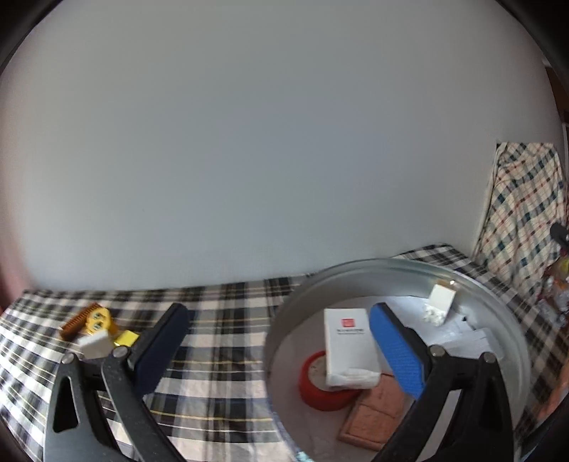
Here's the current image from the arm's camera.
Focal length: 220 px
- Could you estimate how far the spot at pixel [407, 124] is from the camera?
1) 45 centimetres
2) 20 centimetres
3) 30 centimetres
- 3
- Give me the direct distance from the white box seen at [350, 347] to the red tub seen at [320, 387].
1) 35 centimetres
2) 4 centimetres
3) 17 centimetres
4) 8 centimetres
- 2
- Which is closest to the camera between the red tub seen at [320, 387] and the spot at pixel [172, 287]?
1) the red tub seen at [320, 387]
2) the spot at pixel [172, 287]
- 1
